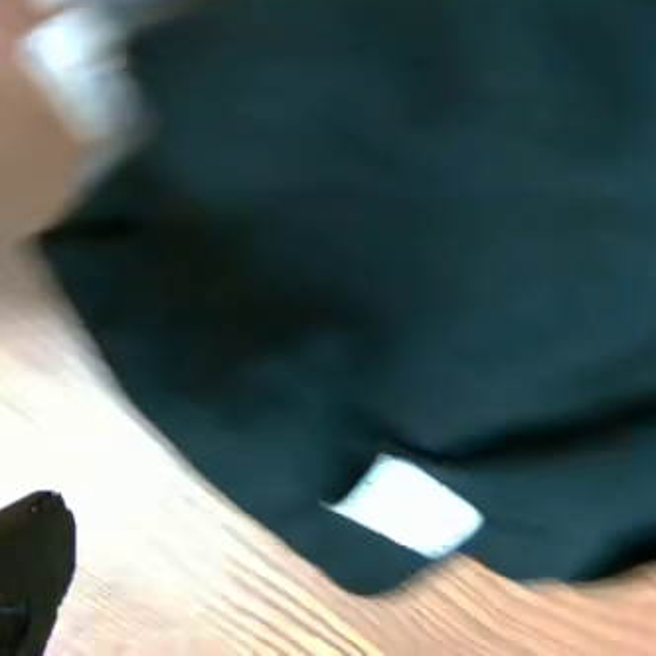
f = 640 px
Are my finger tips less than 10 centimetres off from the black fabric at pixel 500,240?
Yes

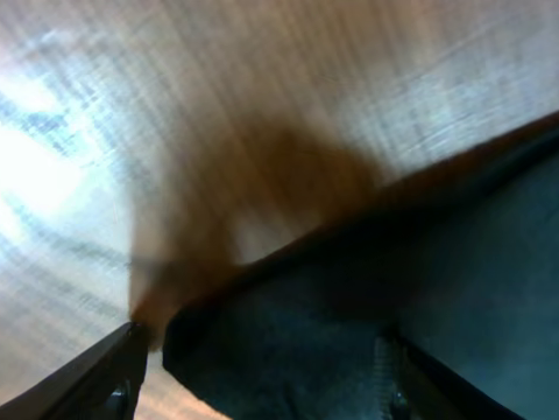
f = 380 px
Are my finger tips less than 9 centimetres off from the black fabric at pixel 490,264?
Yes

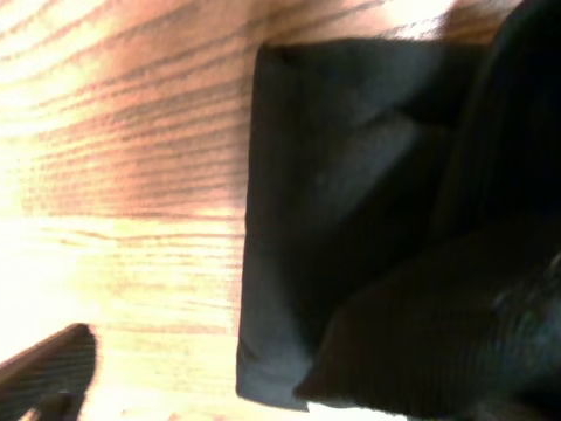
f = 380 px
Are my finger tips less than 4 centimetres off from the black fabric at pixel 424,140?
No

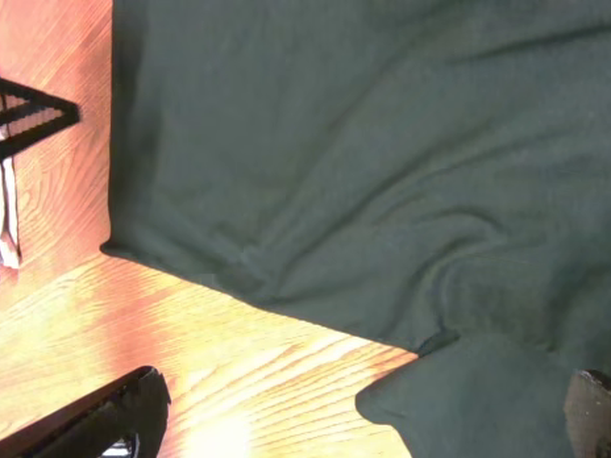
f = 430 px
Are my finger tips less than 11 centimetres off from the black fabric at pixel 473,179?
No

